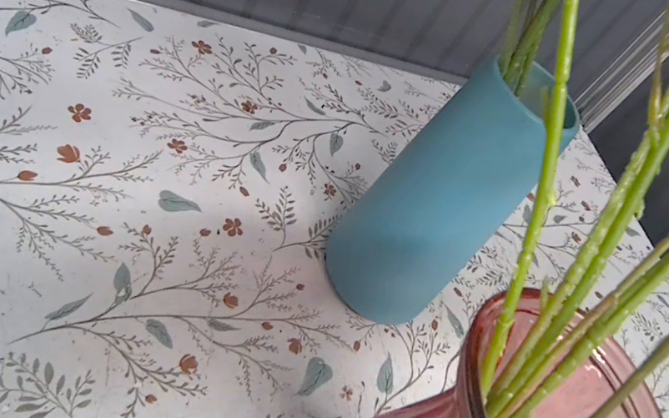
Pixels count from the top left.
What's the camera depth reading for pixel 595,339 in cm? Leave out the unit. -> 22.9
Estimate depth: pixel 78,346. (in cm) Leave out the unit. -> 35.7
pixel 156,240 further from lens than pixel 154,83 -> Nope
In the actual world, pixel 156,240 is how far from pixel 128,50 in cm? Leave out the unit. -> 18.5
Could you work out the distance between pixel 595,339 and pixel 78,346 in cm? Leave out the unit. -> 29.2
I need to know if pixel 423,341 is closer than 100 cm to the camera. -> Yep
